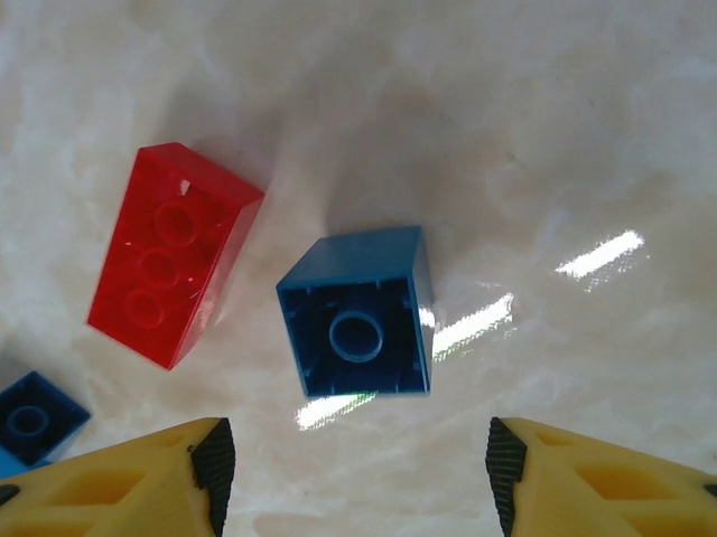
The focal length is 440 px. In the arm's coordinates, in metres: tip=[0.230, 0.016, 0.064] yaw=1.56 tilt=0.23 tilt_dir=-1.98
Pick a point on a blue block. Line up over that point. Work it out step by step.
Blue block: at (354, 297)
Spot straight below the gripper: (373, 398)
Gap right in the image ≈ -0.006 m
Gap up in the image ≈ 0.024 m
Image right, in the arm's axes = (cos(yaw), sin(yaw)) = (cos(1.56), sin(1.56)) = (0.011, 1.000)
Image up, in the arm's axes = (-sin(yaw), cos(yaw)) = (-1.000, 0.011)
Move = gap right · image right + gap up · image up = -0.006 · (0.011, 1.000) + 0.024 · (-1.000, 0.011) = (-0.024, -0.006) m
Goal = tip + move = (0.230, 0.016) + (-0.024, -0.006) = (0.206, 0.010) m
Distance to move = √((-0.024)² + (-0.006)²) = 0.025 m
Lined up to begin with (within 0.02 m)? 0.025 ≥ 0.02, so no
